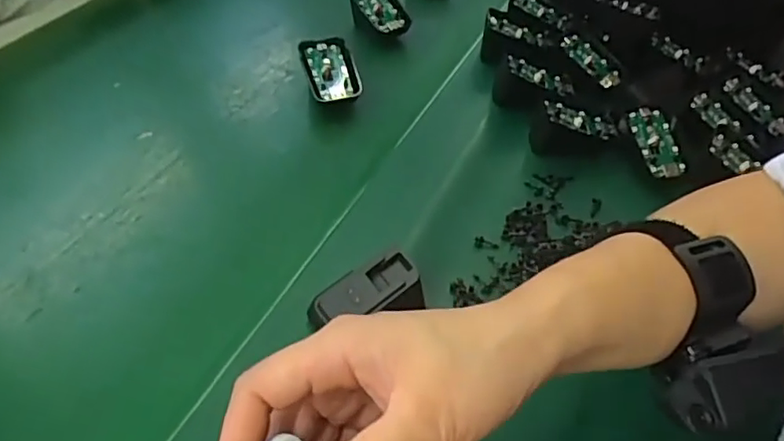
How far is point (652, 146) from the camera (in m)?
0.477
